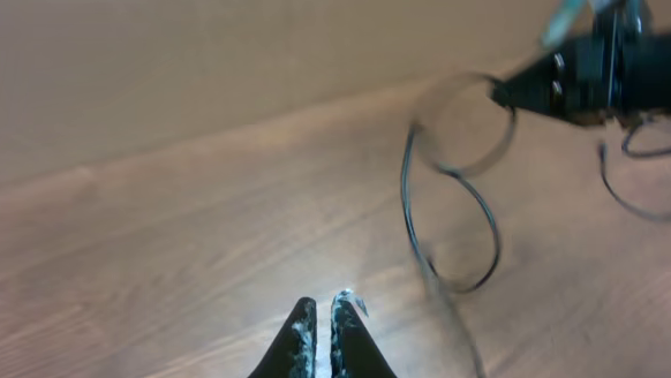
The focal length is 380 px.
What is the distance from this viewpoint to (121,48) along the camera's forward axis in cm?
52.4

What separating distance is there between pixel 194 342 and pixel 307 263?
0.18 m

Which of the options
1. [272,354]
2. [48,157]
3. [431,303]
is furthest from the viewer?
[48,157]

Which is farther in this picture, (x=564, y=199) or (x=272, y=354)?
(x=564, y=199)

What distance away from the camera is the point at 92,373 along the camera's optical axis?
1.444ft

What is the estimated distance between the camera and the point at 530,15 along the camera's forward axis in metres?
0.86

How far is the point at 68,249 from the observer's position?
1.750 feet

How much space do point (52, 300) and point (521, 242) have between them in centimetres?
68.2

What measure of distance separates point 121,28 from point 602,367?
2.573ft

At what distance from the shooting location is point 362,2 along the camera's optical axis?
0.64 metres

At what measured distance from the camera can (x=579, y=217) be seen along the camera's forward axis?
2.087 feet

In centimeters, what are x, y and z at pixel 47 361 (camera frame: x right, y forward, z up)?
(-34.7, 44.4, -20.8)

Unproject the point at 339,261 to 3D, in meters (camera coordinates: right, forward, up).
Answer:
(0.006, 0.555, -0.106)

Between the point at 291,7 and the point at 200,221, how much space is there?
36.8 centimetres

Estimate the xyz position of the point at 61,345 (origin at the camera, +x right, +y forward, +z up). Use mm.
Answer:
(-339, 456, -193)

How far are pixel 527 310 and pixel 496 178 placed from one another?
24.2cm

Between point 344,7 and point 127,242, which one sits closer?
point 127,242

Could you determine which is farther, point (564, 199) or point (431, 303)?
point (564, 199)

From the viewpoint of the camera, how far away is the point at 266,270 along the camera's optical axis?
21.15 inches

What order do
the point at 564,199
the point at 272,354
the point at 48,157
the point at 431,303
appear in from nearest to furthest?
the point at 272,354 → the point at 431,303 → the point at 48,157 → the point at 564,199

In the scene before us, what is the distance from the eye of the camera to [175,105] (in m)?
0.63

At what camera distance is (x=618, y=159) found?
0.73 meters

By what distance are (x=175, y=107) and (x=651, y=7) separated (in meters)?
0.97
